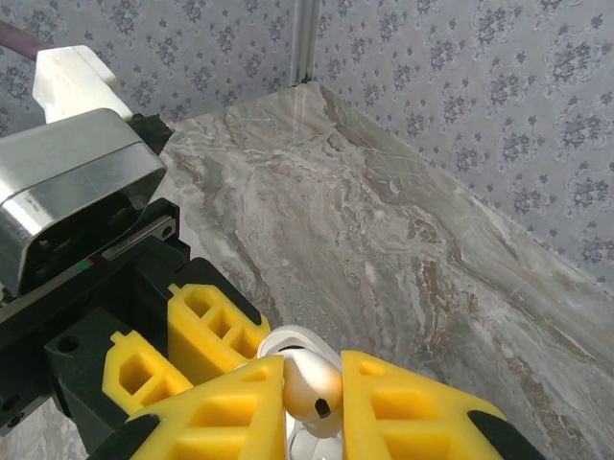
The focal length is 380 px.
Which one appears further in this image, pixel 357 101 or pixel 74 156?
pixel 357 101

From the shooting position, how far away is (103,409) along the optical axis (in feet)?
0.36

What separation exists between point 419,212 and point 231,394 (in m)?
0.55

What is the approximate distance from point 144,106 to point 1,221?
2.255 ft

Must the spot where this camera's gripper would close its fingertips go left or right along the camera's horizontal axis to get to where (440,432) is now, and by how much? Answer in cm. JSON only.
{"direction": "right", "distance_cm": 2.0}

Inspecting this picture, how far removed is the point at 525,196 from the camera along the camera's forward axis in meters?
0.57

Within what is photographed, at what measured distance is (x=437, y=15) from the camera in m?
0.57

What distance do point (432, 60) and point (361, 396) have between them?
0.64m

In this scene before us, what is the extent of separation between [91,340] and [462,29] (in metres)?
0.61

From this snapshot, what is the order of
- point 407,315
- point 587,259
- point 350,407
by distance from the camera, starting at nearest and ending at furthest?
point 350,407, point 407,315, point 587,259

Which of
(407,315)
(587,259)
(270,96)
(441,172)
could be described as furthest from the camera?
(270,96)

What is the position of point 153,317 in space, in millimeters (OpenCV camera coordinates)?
(-62, 36, 150)

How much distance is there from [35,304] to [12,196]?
0.199 ft

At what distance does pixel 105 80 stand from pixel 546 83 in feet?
1.80

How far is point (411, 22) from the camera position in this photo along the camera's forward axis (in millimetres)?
604

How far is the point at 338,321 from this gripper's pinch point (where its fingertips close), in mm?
366

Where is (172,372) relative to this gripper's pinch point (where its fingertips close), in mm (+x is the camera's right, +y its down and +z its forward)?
(-47, 12, 31)

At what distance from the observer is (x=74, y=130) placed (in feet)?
0.30

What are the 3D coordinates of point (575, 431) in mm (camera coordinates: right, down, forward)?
(283, 215, 395)

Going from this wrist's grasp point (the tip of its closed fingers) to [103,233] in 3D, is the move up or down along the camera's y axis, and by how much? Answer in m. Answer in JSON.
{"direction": "up", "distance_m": 0.035}

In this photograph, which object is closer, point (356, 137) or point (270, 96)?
point (356, 137)

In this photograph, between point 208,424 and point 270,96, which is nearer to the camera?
point 208,424

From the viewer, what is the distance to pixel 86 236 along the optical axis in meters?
0.10

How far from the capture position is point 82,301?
12.9cm

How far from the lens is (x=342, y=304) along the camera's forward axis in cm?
46.5

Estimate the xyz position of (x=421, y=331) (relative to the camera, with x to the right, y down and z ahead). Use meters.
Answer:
(0.137, 0.123, 0.453)

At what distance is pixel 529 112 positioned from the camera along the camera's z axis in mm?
519
